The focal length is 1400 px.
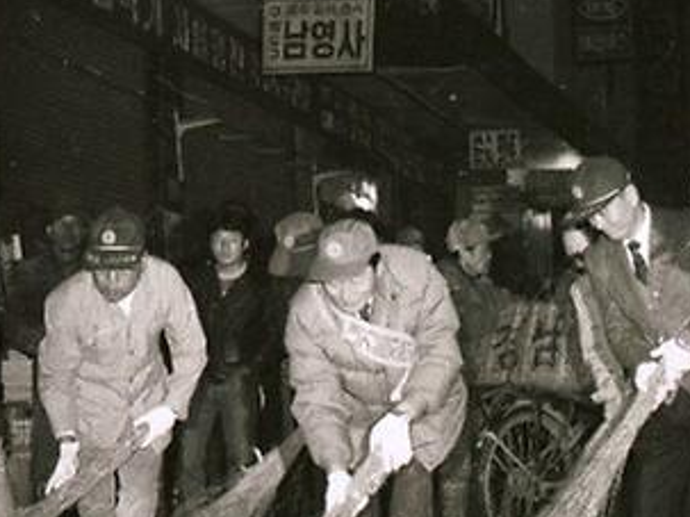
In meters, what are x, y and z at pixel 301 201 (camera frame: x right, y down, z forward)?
(-0.61, -0.79, 19.53)

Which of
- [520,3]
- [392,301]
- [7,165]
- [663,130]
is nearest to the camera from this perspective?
[392,301]

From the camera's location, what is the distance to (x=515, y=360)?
7244 mm

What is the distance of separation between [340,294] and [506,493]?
101 inches

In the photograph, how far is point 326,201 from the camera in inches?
299

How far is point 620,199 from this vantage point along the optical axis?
5647 mm

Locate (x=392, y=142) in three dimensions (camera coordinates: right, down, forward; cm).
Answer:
(81, -198, 2404)

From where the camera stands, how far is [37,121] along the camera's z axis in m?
12.4

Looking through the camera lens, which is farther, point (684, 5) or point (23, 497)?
point (684, 5)

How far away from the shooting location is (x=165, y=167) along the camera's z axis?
14.8 metres

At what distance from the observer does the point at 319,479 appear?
27.7 ft

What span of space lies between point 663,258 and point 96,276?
2.28 metres

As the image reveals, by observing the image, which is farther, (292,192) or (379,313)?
(292,192)

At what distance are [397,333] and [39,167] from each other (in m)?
7.64

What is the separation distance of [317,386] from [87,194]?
26.8ft

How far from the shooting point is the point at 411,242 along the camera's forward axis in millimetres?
8622

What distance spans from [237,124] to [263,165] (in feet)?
3.02

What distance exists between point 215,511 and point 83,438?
63 centimetres

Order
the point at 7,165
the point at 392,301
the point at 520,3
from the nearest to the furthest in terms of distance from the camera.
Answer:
1. the point at 392,301
2. the point at 7,165
3. the point at 520,3

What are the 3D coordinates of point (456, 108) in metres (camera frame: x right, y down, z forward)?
(1.88, -2.54, 23.88)

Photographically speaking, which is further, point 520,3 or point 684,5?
point 684,5

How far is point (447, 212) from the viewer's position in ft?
90.3

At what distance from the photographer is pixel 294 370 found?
545 centimetres
